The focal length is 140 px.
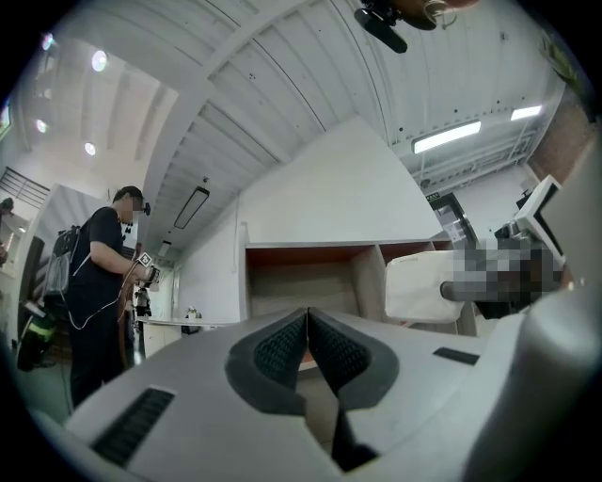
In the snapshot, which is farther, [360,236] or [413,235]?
[360,236]

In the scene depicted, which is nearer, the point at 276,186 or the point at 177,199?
the point at 276,186

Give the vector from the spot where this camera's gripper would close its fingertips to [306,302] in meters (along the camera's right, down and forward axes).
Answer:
(0.002, 0.114, 0.246)

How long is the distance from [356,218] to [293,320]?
959mm

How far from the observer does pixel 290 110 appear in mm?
1185

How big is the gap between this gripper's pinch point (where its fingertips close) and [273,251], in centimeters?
18.0

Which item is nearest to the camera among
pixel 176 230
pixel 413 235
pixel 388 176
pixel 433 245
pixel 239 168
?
pixel 433 245

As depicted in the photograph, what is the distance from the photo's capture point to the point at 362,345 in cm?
5.5

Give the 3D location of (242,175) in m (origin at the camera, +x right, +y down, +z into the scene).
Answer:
(-0.872, -0.929, 1.872)

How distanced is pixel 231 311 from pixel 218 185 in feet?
5.89

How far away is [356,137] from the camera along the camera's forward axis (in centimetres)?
114.7

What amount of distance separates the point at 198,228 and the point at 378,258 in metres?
3.49

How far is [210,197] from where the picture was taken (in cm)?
209.0

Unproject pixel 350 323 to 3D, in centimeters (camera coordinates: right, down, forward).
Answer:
(3.0, 5.3, 7.9)

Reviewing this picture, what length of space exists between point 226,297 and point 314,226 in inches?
55.38

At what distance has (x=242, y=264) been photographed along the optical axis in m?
0.23

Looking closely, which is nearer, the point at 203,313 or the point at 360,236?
the point at 360,236

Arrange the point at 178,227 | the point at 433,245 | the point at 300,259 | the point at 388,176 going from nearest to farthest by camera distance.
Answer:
the point at 300,259 < the point at 433,245 < the point at 388,176 < the point at 178,227

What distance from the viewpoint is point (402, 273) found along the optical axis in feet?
0.55

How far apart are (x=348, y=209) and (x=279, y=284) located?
2.716 ft

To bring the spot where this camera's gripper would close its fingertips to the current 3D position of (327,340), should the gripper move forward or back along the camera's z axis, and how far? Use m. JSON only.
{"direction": "back", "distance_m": 0.029}

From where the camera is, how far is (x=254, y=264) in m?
0.34

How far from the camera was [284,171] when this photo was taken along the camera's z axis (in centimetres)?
158.9

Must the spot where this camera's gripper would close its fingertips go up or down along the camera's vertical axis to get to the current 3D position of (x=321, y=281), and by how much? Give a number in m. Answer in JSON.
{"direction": "down", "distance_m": 0.066}

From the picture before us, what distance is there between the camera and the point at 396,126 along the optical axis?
1.37 meters

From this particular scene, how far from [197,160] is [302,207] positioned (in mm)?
1587

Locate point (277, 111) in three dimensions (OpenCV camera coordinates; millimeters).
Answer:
(-254, -1336, 1174)
